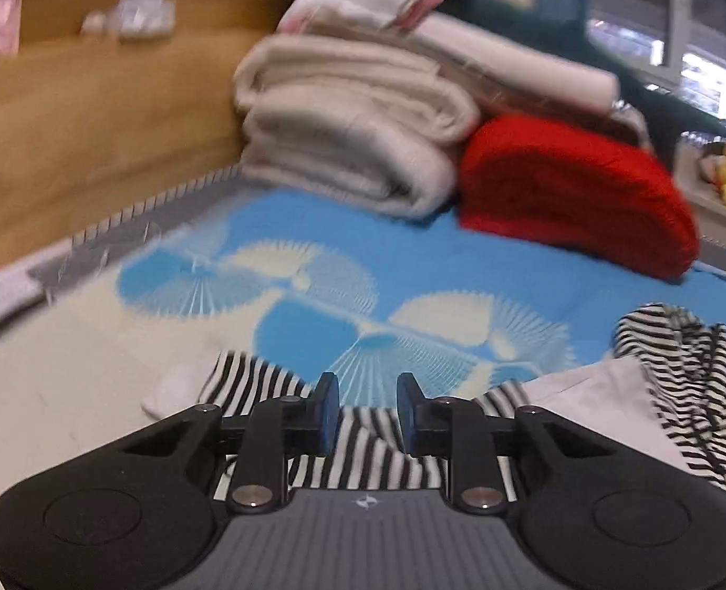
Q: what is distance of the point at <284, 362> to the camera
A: about 0.447 meters
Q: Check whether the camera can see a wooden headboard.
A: yep
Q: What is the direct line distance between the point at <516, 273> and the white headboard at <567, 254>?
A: no white headboard visible
